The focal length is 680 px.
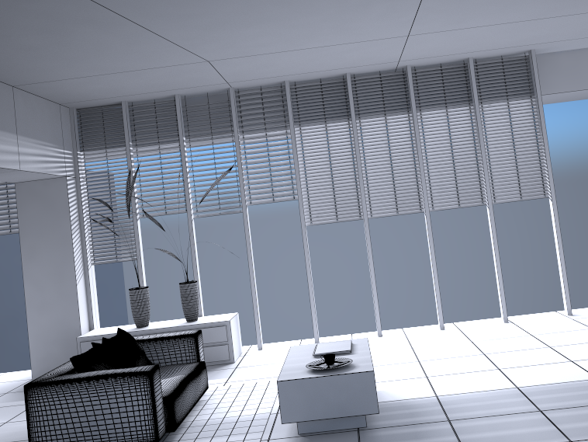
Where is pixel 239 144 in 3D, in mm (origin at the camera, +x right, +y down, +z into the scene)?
(-638, -900, 7963)

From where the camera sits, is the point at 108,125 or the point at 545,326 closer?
the point at 545,326

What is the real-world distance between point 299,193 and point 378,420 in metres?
3.58

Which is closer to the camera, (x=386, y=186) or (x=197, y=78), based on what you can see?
(x=197, y=78)

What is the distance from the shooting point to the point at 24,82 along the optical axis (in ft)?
21.8

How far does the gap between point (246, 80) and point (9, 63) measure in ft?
8.61

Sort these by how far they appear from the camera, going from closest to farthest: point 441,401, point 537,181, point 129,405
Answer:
1. point 129,405
2. point 441,401
3. point 537,181

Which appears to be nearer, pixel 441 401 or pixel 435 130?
pixel 441 401

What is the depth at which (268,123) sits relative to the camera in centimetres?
807

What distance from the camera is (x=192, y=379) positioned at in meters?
5.54

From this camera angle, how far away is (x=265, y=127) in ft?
26.4

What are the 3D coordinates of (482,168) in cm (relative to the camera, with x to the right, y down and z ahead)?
(217, -60, 779)

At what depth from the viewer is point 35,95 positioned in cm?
722

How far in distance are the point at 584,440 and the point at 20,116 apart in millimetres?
5723

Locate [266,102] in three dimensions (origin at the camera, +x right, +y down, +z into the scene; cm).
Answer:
(-33, -145, 826)

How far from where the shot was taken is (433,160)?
793 centimetres

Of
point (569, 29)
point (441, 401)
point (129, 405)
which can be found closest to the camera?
point (129, 405)

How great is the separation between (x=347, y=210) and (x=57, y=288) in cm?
341

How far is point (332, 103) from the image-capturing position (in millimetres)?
8024

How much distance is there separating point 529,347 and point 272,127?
385 centimetres

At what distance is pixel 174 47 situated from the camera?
5952mm

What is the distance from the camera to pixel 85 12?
4.76 metres

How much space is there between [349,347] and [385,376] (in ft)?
2.82
